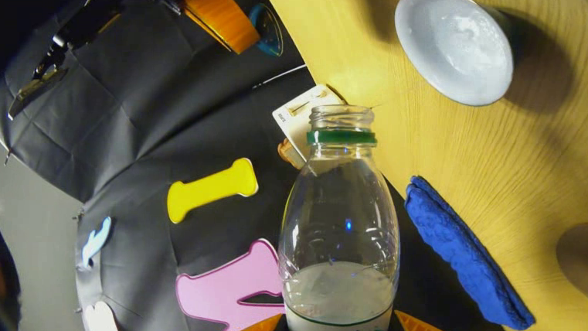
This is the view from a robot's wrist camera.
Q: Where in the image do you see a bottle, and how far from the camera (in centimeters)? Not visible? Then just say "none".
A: (338, 253), 8.9 centimetres
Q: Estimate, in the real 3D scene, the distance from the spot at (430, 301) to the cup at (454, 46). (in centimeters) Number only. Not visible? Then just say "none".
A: 47.6
